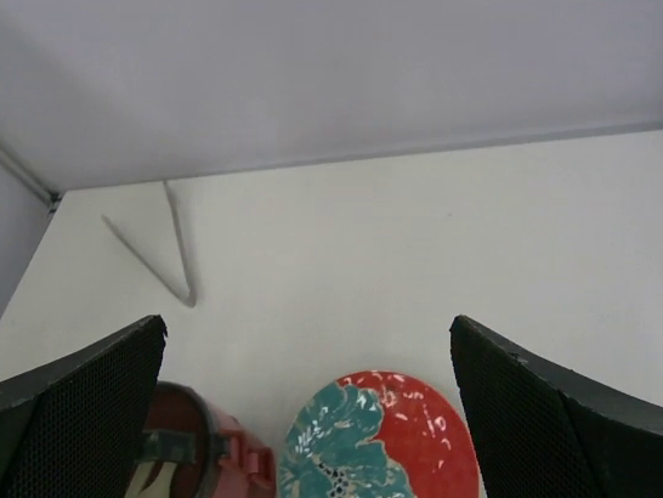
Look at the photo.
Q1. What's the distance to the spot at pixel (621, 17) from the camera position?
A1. Around 590 mm

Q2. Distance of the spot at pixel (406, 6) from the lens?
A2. Around 603 mm

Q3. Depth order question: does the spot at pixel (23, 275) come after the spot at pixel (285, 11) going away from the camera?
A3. Yes

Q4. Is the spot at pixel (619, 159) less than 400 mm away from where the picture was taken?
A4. No

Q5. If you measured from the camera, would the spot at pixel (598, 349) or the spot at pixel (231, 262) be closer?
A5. The spot at pixel (598, 349)

